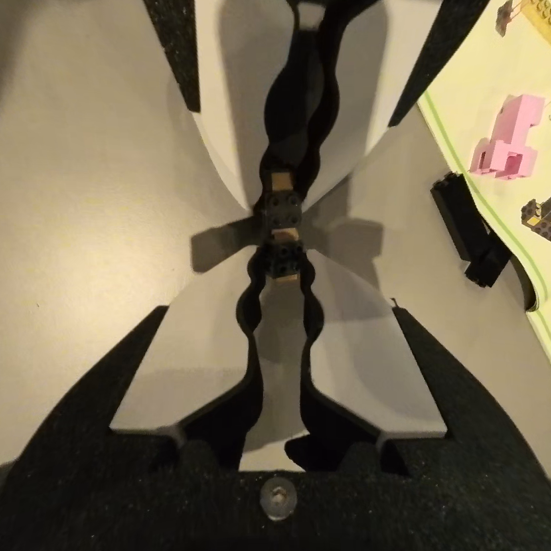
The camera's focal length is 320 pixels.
Estimate depth: the spot at (x=138, y=409).
67 mm

How far back from the lens is the spot at (x=458, y=293)?
196 mm

What distance separates the spot at (x=360, y=323) from the spot at (x=120, y=17)?
151 mm

From where this photo was taken, how far away is the spot at (x=360, y=323)?
88 mm

Guess how far the spot at (x=120, y=17) is from the lens.
130 mm

In three-dimensional space, how far apart are the spot at (x=187, y=331) and the spot at (x=138, y=409)?
23 mm

What distance is the spot at (x=463, y=55) from the camera at?
161 mm

Using depth, how far is the spot at (x=463, y=55) from the spot at (x=458, y=293)?
129 mm

